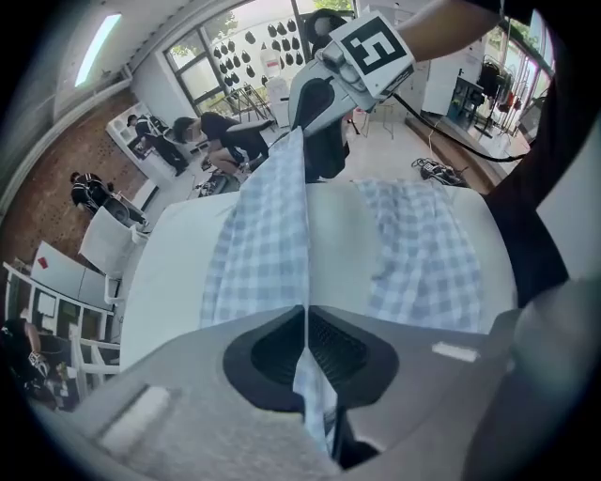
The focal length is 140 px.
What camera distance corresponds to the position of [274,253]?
0.530 feet

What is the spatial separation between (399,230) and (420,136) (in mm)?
2524

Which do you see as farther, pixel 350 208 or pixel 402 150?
pixel 402 150

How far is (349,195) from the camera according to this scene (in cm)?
18.8

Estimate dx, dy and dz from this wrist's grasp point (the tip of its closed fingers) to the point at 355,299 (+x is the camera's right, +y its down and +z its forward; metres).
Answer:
(0.042, 0.009, 0.016)

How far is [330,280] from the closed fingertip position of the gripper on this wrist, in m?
0.037

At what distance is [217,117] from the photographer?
85.6 centimetres

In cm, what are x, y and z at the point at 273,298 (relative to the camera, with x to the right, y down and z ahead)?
(-3.2, 6.7, 14.3)

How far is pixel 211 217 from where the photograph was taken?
0.222 metres

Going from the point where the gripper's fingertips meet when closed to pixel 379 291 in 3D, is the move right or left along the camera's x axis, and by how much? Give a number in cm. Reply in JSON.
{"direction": "right", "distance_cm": 6.7}

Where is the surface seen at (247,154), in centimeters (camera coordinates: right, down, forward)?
(-52.9, -76.4, 118.3)

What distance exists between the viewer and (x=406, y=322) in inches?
4.12

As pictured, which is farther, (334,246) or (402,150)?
(402,150)

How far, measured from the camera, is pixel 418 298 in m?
0.112

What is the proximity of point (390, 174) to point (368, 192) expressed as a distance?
55.63 inches

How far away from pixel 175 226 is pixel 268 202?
224 mm

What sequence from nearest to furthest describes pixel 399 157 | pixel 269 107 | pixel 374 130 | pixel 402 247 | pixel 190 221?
pixel 402 247 < pixel 190 221 < pixel 399 157 < pixel 374 130 < pixel 269 107

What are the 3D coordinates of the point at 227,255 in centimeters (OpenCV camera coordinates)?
(-10.4, 2.7, 18.0)

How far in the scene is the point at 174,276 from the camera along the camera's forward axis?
0.582ft

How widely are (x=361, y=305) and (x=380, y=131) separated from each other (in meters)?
2.433

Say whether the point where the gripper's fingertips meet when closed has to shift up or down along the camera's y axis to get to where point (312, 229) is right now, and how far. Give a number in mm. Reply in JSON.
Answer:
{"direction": "up", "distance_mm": 60}

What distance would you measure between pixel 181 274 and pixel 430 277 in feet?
1.084

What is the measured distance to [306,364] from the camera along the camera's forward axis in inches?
4.58

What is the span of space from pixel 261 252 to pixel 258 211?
61mm

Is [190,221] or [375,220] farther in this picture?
[190,221]

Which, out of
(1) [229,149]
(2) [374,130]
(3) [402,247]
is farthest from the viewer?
(2) [374,130]

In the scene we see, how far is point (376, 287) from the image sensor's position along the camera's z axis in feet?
0.418
